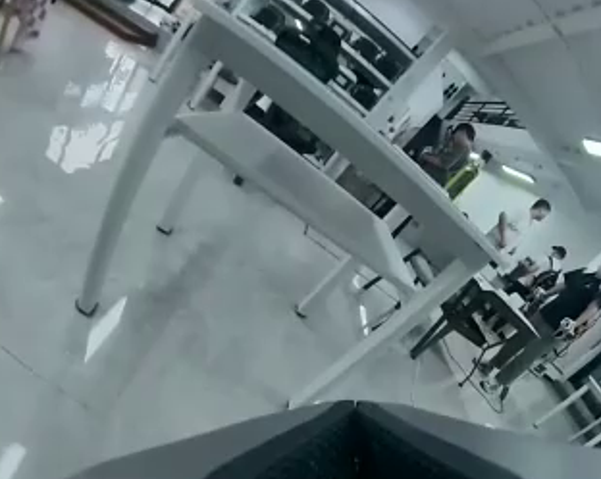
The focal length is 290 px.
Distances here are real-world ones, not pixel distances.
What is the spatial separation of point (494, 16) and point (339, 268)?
3697 millimetres

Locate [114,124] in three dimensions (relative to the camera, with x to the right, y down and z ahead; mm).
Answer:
(-1138, -700, 1619)

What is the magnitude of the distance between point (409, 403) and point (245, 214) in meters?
1.396

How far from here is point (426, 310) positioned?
0.629m

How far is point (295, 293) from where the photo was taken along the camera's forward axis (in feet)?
4.768

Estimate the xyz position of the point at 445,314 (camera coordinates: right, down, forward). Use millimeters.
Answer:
(877, 458, 1584)

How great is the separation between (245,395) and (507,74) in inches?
187.21

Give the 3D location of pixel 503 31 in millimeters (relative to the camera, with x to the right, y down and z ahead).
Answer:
(2321, -2601, 2584)

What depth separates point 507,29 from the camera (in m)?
2.498

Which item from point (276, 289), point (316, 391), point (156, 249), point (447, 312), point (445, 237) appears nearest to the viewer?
point (445, 237)

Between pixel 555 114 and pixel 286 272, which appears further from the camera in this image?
pixel 555 114

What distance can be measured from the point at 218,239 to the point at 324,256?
830 millimetres

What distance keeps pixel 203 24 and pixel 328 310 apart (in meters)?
1.341

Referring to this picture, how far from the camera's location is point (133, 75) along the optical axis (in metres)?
2.457

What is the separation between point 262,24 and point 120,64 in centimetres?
165.2

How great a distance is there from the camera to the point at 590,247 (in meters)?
3.149

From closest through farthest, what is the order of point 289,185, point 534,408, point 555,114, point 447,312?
point 289,185 → point 447,312 → point 534,408 → point 555,114

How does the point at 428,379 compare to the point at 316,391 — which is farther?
the point at 428,379

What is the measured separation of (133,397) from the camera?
647 millimetres

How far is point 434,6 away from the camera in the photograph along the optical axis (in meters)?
3.078

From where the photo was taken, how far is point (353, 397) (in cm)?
109.5

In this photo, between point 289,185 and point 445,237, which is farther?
point 289,185

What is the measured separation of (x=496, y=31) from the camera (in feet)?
8.874
